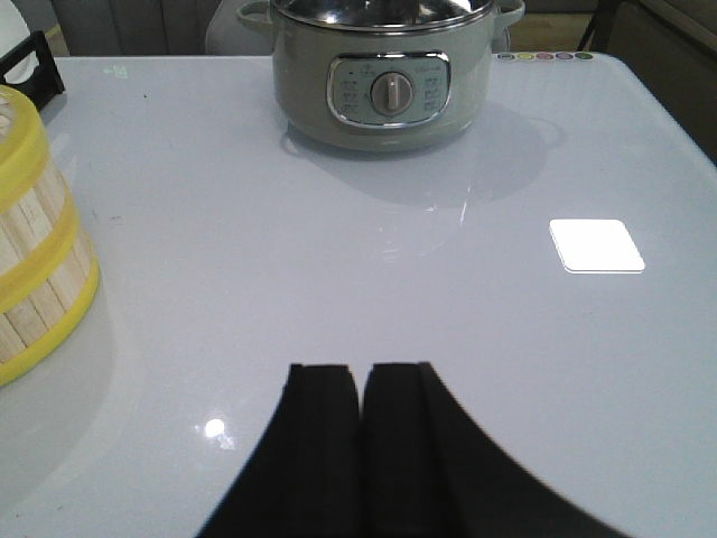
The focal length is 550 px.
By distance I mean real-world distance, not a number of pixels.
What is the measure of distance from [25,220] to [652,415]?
1.401ft

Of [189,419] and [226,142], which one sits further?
[226,142]

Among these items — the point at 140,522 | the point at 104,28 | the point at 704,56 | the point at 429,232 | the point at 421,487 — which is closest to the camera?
the point at 421,487

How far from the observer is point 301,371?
0.112m

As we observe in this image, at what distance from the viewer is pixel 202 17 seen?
133.6 cm

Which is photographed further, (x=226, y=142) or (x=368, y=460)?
(x=226, y=142)

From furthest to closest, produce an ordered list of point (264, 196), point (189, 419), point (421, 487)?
1. point (264, 196)
2. point (189, 419)
3. point (421, 487)

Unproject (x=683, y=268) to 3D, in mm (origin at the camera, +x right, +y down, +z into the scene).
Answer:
(276, 10, 466)

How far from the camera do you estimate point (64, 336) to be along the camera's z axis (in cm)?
41.2

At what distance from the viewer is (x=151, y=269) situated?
473mm

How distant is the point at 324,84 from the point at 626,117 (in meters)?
0.379

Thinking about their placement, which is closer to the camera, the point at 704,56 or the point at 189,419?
the point at 189,419

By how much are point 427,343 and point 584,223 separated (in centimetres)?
21.6

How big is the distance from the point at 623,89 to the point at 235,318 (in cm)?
59.7

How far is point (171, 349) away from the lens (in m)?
0.408

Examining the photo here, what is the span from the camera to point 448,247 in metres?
0.487

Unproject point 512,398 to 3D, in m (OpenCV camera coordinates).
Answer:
(0.105, 0.094, 0.368)

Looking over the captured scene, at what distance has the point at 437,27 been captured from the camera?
1.674 ft

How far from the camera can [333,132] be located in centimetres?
57.3

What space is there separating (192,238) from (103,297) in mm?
93

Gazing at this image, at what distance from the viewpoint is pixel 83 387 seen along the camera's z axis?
38.4cm

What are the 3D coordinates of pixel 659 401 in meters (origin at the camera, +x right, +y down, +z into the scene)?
(0.202, 0.096, 0.369)

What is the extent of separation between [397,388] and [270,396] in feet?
0.932
